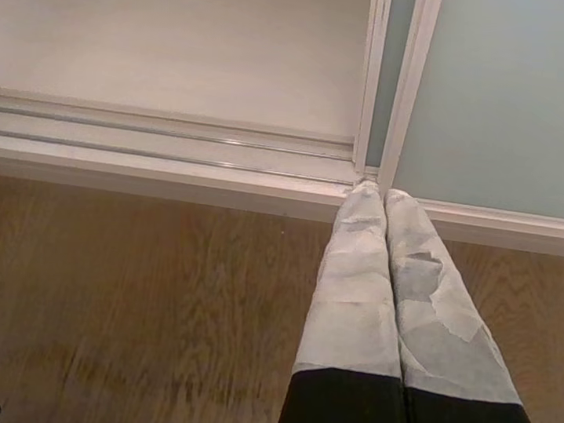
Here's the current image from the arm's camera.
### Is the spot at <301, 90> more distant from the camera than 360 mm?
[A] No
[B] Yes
B

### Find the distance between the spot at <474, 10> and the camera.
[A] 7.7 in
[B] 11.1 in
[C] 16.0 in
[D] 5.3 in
C

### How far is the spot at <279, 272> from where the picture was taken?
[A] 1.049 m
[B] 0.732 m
B

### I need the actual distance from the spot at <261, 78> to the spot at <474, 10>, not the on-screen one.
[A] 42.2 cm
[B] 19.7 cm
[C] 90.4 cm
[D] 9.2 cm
A

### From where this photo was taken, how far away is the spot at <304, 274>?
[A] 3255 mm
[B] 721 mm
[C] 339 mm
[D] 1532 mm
B

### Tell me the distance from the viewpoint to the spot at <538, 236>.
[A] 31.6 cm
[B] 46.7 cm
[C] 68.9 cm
C

